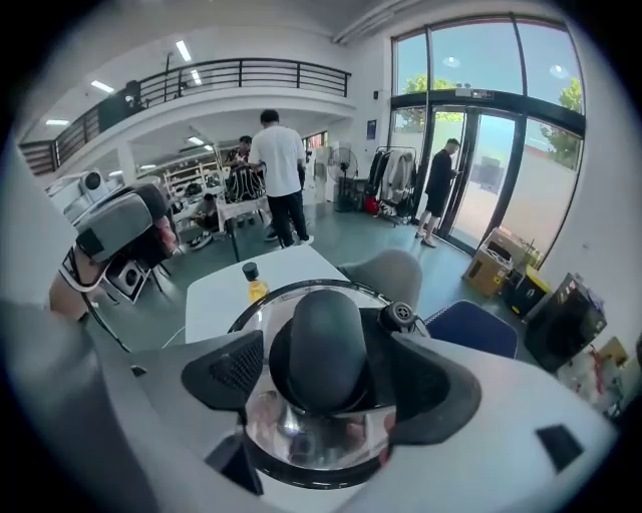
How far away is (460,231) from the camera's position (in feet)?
8.380

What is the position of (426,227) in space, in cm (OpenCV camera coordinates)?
(222.3, -66.7, 286.3)

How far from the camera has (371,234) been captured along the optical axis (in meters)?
3.072

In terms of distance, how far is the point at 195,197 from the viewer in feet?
10.518

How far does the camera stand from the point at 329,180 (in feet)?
16.825

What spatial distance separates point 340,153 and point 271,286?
4.933 meters

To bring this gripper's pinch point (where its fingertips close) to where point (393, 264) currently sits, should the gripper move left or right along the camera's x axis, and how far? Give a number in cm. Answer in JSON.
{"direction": "right", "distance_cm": 42.4}

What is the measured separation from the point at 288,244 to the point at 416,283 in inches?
74.37

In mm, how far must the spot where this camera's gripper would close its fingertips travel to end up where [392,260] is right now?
870

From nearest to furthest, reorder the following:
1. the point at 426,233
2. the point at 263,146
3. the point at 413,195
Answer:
the point at 263,146 → the point at 426,233 → the point at 413,195

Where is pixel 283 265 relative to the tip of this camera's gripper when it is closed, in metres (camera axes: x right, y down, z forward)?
(-0.203, -0.020, 0.667)

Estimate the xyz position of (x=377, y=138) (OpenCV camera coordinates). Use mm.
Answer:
(1448, -3225, 3304)

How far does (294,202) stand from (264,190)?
1.782 ft

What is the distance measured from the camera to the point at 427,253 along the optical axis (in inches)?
97.91

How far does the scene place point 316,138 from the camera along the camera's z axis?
5423 millimetres

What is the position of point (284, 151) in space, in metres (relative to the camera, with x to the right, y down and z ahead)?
(-0.436, -1.191, 1.449)

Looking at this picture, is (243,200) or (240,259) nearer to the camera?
(243,200)

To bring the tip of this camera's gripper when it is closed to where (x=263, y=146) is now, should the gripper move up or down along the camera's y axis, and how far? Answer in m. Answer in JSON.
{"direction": "up", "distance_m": 1.291}

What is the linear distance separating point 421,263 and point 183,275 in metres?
3.967

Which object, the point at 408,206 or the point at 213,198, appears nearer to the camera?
the point at 213,198

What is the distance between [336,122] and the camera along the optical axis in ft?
14.194

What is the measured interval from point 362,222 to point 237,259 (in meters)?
2.829

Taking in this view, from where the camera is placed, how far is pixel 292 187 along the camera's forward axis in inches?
68.09

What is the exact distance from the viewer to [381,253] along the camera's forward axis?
93.7 centimetres

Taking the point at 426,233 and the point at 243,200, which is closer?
the point at 243,200

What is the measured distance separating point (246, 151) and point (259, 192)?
137.6 centimetres

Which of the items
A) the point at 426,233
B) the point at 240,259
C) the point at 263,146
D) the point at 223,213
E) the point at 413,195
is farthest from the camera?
the point at 413,195
